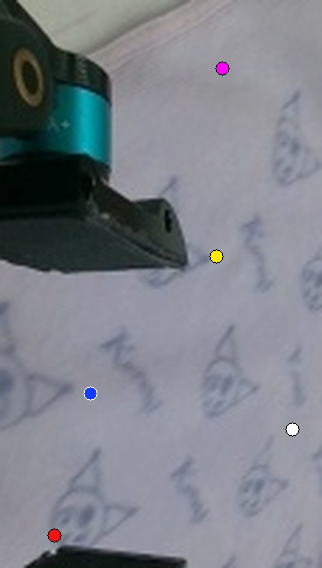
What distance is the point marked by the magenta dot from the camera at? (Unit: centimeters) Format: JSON {"value_cm": 18.1}
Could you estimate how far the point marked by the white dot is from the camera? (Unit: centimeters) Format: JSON {"value_cm": 23.4}
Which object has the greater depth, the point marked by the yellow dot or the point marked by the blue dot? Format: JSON {"value": "point marked by the yellow dot"}
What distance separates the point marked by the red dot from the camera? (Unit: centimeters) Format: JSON {"value_cm": 16.1}
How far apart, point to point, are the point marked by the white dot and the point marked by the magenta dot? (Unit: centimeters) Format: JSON {"value_cm": 13.4}
